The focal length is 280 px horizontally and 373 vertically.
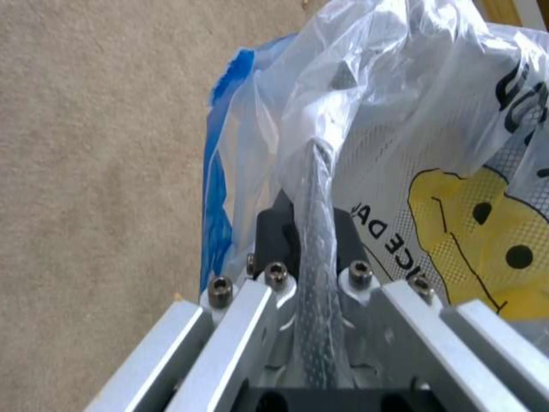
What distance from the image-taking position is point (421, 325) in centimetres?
7.2

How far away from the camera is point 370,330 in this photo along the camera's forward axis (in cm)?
9.2

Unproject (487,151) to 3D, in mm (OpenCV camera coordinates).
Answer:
(138, -28, 181)

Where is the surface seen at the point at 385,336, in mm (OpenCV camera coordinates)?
(33, 29, 85)

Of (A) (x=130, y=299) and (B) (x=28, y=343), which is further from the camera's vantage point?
(A) (x=130, y=299)

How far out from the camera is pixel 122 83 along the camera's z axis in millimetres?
475

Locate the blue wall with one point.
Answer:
(217, 189)

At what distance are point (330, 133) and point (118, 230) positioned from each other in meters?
0.410

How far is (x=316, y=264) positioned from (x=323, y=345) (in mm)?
21

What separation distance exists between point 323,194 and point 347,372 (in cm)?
4.9

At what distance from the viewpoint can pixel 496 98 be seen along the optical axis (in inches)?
6.52

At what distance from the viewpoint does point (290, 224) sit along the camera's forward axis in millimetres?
118

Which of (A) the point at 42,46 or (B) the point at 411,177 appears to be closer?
(B) the point at 411,177

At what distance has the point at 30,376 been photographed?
31.9 cm

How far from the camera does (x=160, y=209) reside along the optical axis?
469 mm

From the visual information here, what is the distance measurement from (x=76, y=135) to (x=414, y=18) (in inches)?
18.46

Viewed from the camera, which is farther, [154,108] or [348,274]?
[154,108]

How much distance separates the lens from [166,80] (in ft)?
1.741
